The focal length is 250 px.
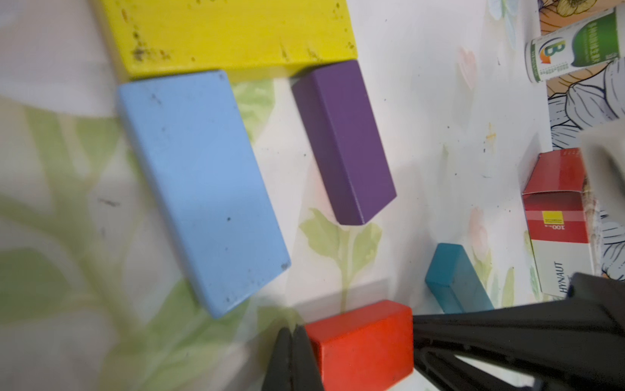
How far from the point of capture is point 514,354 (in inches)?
4.21

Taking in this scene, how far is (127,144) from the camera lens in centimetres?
6.9

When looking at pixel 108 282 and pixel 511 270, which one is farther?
pixel 511 270

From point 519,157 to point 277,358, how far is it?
0.341 m

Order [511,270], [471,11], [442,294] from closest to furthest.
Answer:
[442,294] < [471,11] < [511,270]

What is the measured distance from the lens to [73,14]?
63 mm

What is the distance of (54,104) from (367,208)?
105mm

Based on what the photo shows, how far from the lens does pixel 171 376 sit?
73 mm

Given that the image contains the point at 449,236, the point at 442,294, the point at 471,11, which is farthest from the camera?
the point at 471,11

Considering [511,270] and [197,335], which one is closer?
[197,335]

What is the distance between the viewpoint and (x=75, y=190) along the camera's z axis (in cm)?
6.1

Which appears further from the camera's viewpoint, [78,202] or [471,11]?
[471,11]

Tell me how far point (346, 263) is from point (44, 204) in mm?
108

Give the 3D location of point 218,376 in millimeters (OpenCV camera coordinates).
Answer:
(-31, 56, 82)

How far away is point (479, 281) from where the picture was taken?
18.2 cm

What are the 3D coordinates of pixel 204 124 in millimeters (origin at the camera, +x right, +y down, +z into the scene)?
(-30, -18, 70)

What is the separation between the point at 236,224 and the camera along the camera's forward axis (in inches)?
2.91

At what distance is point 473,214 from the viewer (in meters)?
0.218

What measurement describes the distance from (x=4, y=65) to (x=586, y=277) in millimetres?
233

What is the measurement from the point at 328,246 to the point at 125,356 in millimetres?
79

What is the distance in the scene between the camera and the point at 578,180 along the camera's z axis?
28.1 cm

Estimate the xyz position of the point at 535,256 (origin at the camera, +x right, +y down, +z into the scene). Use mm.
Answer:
(260, 67, 318)

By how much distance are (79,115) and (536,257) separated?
0.421 metres
